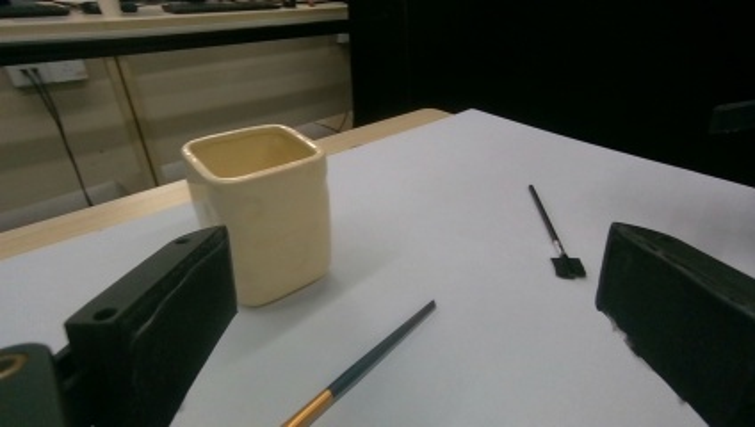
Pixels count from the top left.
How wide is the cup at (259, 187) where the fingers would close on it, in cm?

8.2 centimeters

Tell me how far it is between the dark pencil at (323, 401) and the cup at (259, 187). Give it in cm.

13.2 centimeters

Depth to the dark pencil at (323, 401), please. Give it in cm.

22.3 centimeters

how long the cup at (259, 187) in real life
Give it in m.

0.130 meters

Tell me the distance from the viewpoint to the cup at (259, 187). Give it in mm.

236 millimeters

